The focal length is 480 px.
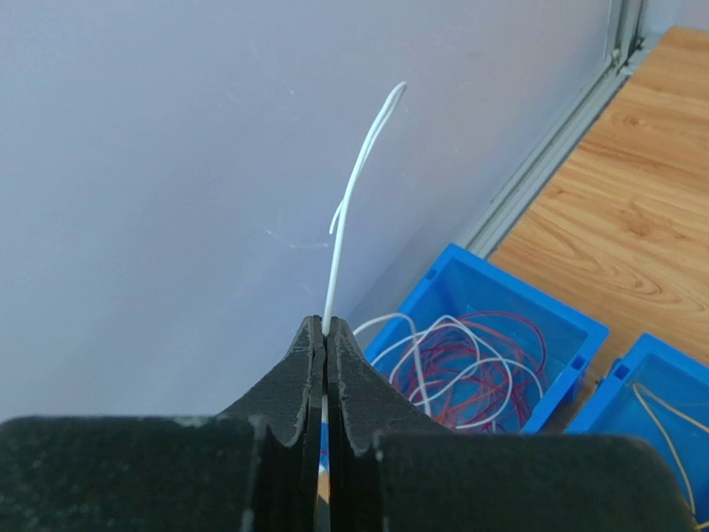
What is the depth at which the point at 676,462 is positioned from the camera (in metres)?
0.415

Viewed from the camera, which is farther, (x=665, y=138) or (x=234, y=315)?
(x=665, y=138)

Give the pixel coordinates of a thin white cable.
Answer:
[345,204]

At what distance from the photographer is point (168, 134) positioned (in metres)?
0.278

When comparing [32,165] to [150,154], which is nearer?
[32,165]

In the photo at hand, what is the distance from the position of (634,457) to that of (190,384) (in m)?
0.402

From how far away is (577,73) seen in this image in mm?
639

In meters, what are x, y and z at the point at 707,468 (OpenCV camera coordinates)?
(0.292, 0.167, 0.407)

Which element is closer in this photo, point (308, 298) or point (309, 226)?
point (309, 226)

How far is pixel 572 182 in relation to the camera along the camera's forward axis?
56.9 cm

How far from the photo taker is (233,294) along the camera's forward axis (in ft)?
1.240

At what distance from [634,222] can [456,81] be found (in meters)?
0.248

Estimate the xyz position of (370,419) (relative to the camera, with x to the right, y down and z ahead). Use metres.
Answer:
(0.002, 0.024, 0.074)

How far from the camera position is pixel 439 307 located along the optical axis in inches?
18.78

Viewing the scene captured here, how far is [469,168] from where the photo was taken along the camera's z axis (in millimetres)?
553

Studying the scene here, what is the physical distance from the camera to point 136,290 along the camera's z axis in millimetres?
312

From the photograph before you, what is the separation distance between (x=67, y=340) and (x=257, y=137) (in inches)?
7.11

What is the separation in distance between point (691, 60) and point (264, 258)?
1.870 feet

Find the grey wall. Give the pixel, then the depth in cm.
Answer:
(72, 166), 24.7 cm

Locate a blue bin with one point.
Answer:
(560, 321)
